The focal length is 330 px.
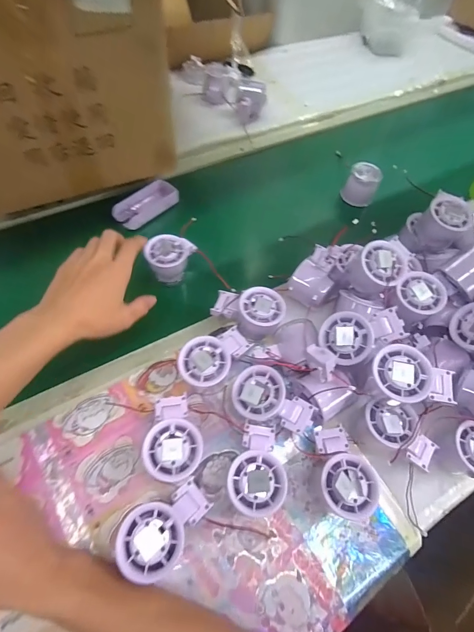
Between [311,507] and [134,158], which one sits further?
[134,158]

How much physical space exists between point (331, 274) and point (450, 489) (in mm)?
297

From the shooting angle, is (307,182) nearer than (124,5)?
No

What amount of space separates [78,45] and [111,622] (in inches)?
23.48

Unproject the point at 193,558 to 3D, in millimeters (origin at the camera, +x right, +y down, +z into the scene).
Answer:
(-44, 244, 328)

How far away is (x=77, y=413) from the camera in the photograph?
14.94 inches

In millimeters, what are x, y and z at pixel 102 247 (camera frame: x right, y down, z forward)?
(-149, -76, 362)

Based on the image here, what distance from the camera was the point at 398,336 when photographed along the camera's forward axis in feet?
1.160

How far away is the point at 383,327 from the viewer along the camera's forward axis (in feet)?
1.185

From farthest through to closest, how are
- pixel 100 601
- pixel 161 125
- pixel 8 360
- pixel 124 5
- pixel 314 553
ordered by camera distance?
pixel 161 125 → pixel 124 5 → pixel 314 553 → pixel 100 601 → pixel 8 360

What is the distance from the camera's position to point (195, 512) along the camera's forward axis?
318 mm

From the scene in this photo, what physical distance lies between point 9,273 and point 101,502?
48.8cm

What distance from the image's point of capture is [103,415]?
15.03 inches

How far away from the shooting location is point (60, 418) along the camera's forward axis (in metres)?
0.375

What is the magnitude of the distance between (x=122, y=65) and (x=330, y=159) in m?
0.428

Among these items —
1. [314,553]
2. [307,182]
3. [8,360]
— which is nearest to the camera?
[8,360]

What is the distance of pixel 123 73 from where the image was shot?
430 millimetres

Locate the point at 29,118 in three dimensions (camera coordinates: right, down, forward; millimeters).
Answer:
(-266, -254, 418)

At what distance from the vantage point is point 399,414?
362mm

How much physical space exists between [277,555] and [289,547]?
1.4 cm

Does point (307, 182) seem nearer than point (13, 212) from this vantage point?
No

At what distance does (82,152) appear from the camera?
0.471 m

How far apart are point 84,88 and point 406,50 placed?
0.938m
